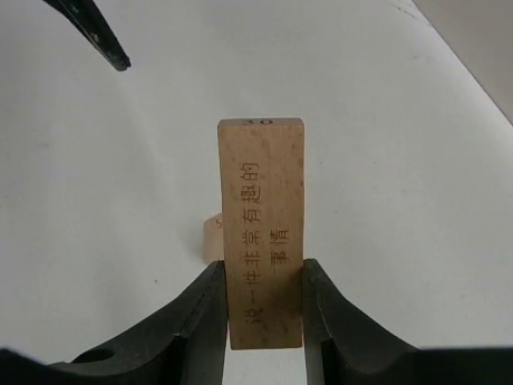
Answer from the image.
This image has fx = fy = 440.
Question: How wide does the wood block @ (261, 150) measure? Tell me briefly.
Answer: 2.4 centimetres

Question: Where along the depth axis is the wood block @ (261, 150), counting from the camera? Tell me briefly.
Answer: Around 12.6 centimetres.

